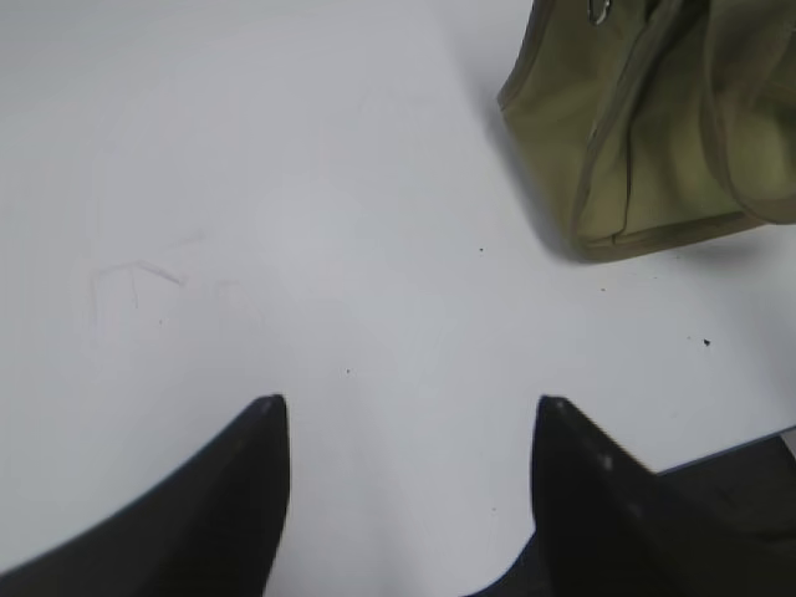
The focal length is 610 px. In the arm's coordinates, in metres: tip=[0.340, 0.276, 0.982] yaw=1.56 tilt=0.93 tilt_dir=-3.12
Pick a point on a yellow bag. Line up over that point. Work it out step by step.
Yellow bag: pixel (647, 138)
Going straight down, the gripper lands at: (423, 584)
Gap right in the picture: about 0.125 m
Gap up in the picture: about 0.211 m
Picture right, in the arm's axes = (cos(yaw), sin(yaw)) = (cos(1.56), sin(1.56)) = (0.011, 1.000)
Picture up, in the arm's axes = (-sin(yaw), cos(yaw)) = (-1.000, 0.011)
Move = gap right * picture right + gap up * picture up = 0.125 * (0.011, 1.000) + 0.211 * (-1.000, 0.011) = (-0.210, 0.127) m
Goal = tip + move = (0.340, 0.276) + (-0.210, 0.127) = (0.130, 0.403) m
Distance to move = sqrt((-0.210)^2 + 0.127^2) = 0.245 m
Lined up before moving (within 0.02 m)? 0.245 >= 0.02, so no
